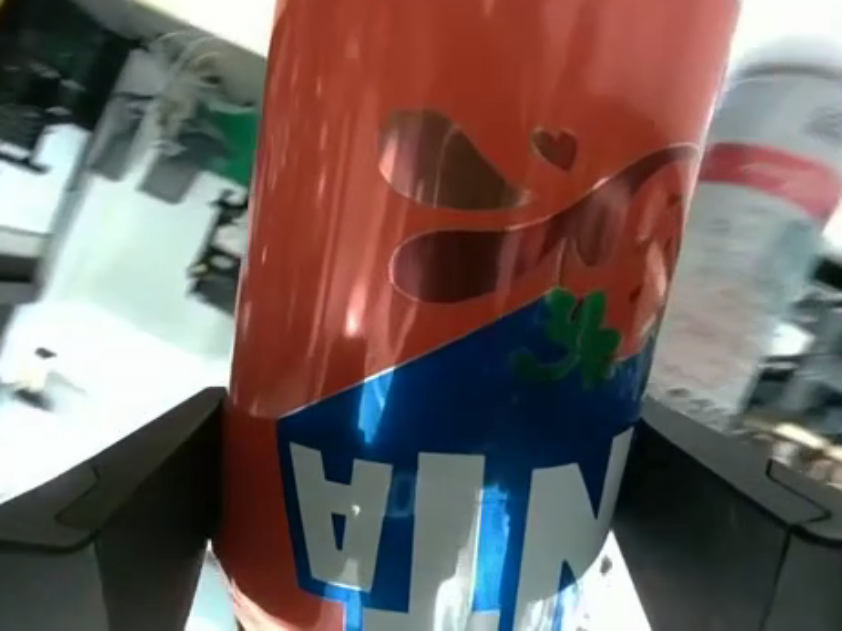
Towing the white can @ (x=799, y=113) and the red can @ (x=487, y=110) away from the lens together, is the red can @ (x=487, y=110) the trailing one? Format: JSON

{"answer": "yes"}

For the white can @ (x=799, y=113) to switch to the other side of the gripper, must it move right or left in the camera's view? Format: JSON

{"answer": "left"}

